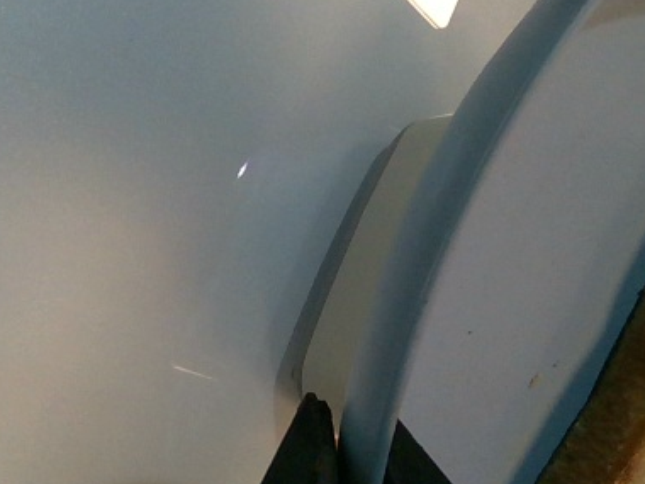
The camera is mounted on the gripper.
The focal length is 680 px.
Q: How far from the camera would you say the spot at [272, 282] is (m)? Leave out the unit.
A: 0.449
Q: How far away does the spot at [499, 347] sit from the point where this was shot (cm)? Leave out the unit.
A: 12.5
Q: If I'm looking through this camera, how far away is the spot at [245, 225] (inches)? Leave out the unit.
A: 17.2
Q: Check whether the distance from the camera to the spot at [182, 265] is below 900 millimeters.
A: Yes.
